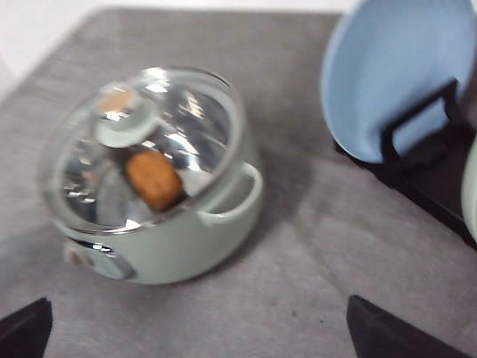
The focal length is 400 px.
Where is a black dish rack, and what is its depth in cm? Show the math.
Position in the image: (426, 174)
Edge pixels: (397, 117), (457, 234)
Size in the image = sqrt((457 - 397)^2 + (234 - 117)^2) = 131 px
True size: about 13.7 cm
Distance from the camera = focal length * true size / size in the image = 400 * 13.7 / 131 = 41.8 cm
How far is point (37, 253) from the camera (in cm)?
58.8
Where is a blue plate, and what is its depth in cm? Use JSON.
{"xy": [394, 49], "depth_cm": 44.5}
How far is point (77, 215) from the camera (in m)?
0.44
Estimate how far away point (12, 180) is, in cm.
70.1
